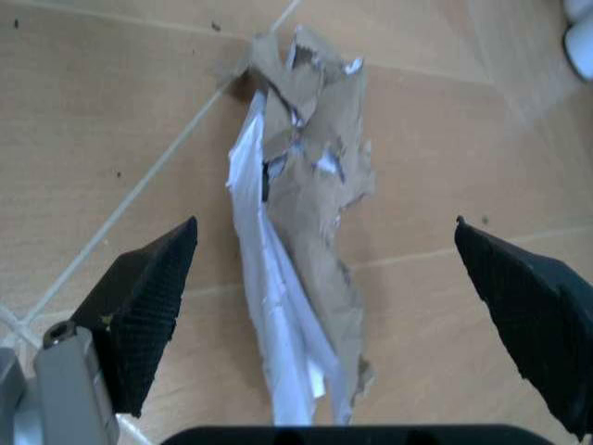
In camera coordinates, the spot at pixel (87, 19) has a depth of 19.7 centimeters.
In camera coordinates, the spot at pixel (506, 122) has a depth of 34.9 centimeters.
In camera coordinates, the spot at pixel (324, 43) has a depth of 25.0 centimeters.
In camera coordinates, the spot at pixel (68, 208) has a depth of 16.9 centimeters.
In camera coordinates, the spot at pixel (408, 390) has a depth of 22.2 centimeters.
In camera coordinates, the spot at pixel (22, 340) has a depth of 14.9 centimeters.
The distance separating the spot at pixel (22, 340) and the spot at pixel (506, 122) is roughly 45.5 centimeters.
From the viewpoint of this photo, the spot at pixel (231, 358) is 18.3 centimeters away.
